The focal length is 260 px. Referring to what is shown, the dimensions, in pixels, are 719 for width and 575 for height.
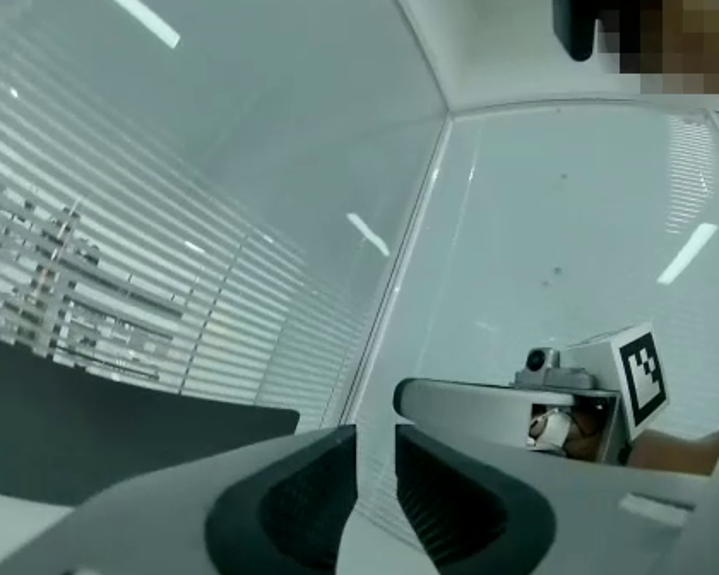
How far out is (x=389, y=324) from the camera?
32.97 inches

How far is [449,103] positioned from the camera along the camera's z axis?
3.565ft

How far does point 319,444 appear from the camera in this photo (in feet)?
0.29

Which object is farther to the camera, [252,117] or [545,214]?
[545,214]

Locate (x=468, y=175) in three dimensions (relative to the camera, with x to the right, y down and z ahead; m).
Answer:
(0.419, -0.444, 0.921)

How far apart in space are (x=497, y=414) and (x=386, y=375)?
693mm

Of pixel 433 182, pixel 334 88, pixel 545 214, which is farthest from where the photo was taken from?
pixel 433 182

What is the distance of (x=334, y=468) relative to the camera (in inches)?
3.46

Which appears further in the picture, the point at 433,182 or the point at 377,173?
the point at 433,182

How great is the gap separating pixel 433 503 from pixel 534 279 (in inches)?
29.18

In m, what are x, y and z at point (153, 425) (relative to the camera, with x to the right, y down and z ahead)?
(-0.338, 0.217, 0.327)

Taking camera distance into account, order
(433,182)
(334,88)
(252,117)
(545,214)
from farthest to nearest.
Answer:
(433,182), (545,214), (334,88), (252,117)

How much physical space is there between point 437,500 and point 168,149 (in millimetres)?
534

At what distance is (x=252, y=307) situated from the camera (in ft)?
1.67

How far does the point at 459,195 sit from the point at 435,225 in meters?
0.15

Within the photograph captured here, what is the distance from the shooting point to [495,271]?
0.71m

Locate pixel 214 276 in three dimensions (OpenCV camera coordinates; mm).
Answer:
(-265, -22, 444)

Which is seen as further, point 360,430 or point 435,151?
point 435,151

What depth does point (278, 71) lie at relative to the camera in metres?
0.47

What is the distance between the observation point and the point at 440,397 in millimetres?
118

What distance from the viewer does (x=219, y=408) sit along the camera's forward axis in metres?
0.42

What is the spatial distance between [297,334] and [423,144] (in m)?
0.88

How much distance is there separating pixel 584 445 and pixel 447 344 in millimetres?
624
